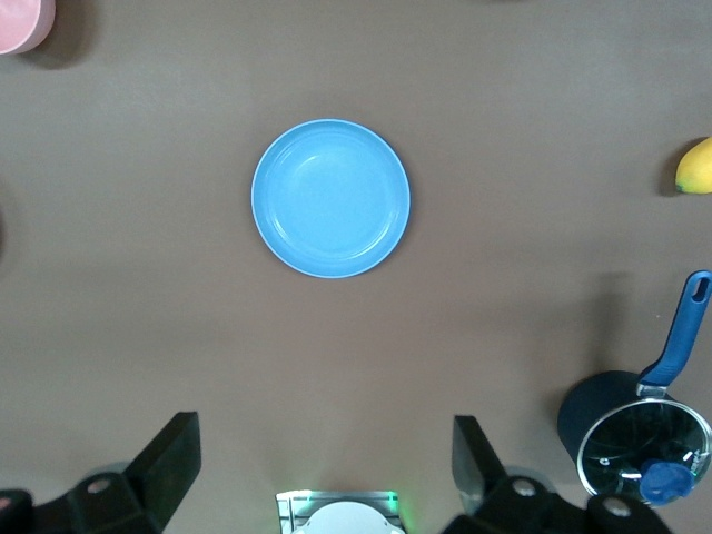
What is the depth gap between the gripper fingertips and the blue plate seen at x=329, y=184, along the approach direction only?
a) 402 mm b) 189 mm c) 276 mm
a
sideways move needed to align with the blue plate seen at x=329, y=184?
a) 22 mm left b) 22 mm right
a
